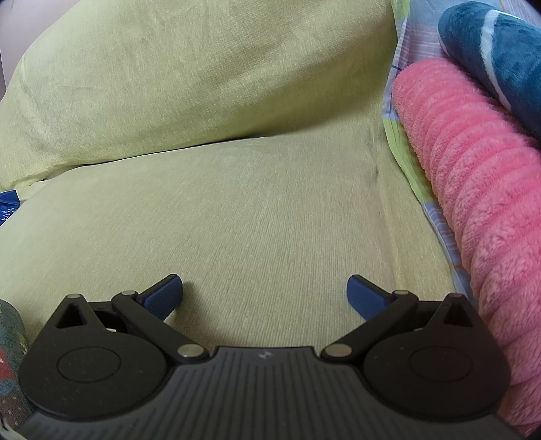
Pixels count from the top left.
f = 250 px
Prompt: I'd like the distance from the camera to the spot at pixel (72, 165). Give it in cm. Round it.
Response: 51 cm.

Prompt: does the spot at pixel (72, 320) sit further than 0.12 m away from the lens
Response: Nope.

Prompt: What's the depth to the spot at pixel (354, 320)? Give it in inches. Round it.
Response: 5 in.

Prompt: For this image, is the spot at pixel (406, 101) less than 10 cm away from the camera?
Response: Nope.

